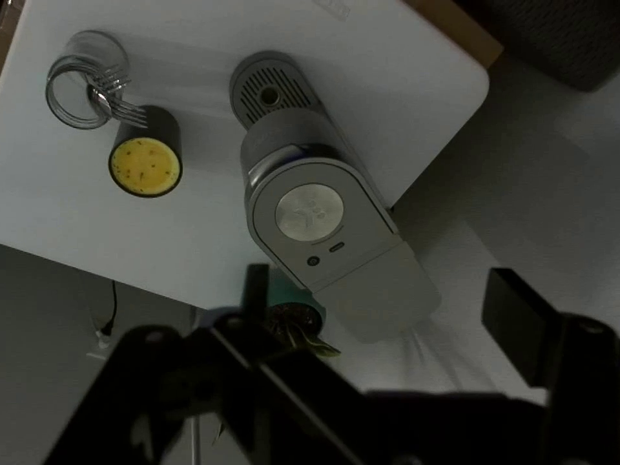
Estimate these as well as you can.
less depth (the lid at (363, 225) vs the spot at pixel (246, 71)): The lid at (363, 225).
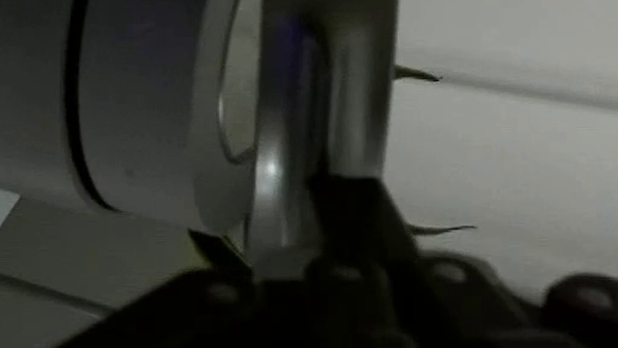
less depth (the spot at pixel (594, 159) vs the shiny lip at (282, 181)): The shiny lip at (282, 181).
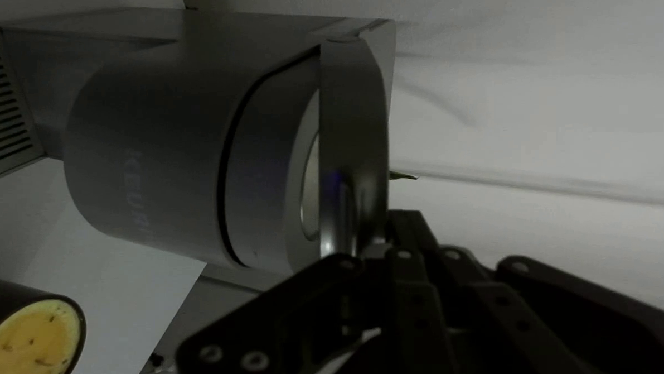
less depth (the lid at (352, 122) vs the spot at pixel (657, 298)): The lid at (352, 122).
